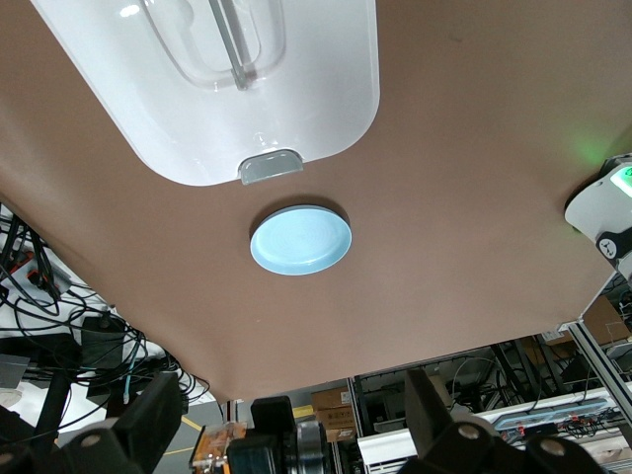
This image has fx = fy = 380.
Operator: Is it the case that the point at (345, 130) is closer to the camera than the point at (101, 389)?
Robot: Yes.
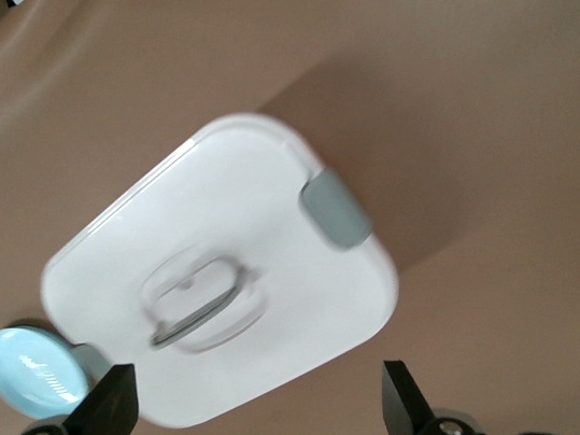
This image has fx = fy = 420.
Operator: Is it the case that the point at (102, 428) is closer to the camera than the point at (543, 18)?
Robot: Yes.
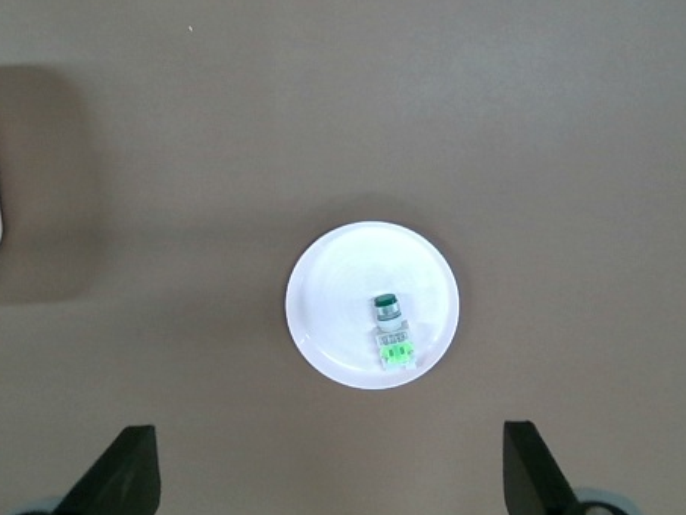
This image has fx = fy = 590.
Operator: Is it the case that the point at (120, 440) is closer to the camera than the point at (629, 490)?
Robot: Yes.
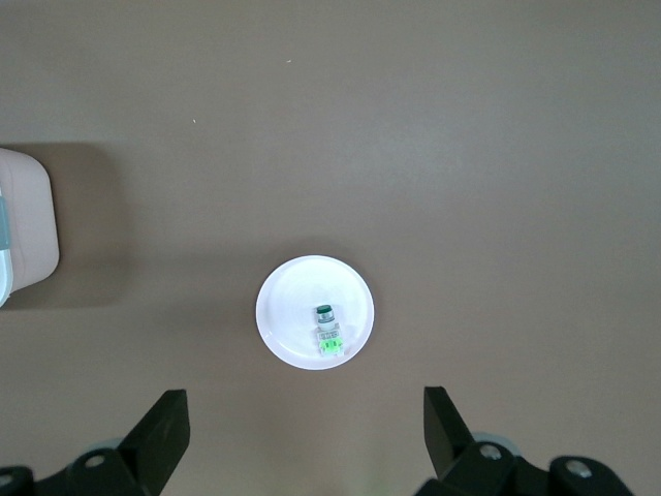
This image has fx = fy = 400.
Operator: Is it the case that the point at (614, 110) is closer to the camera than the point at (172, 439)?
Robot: No.
